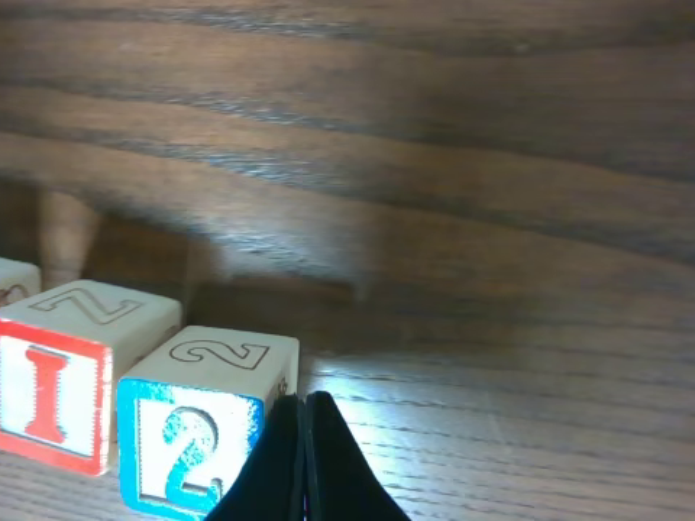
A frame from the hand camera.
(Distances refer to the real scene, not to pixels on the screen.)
Prompt: Calculate the distance from the point at x=435, y=177 to the point at x=109, y=227. Use a full sentence.
Response: As the crow flies, the point at x=435, y=177 to the point at x=109, y=227 is 78 mm.

Prompt: distance camera the point at x=268, y=290
Use a full sentence.
Response: Measured from the camera, the point at x=268, y=290 is 109 mm away.

Prompt: please estimate depth for the point at x=196, y=151
Use a full sentence.
Response: The point at x=196, y=151 has a depth from the camera of 105 mm.

Prompt: What's the camera depth reading for the point at x=475, y=183? Use a full sentence.
Response: The camera sees the point at x=475, y=183 at a depth of 100 mm.

Prompt: What's the distance to the point at x=109, y=227 from the camera position? Use a full sentence.
Response: The point at x=109, y=227 has a depth from the camera of 111 mm.

Prompt: what is distance of the point at x=539, y=291 to the camera
Use a full sentence.
Response: The z-distance from the camera to the point at x=539, y=291 is 103 mm.

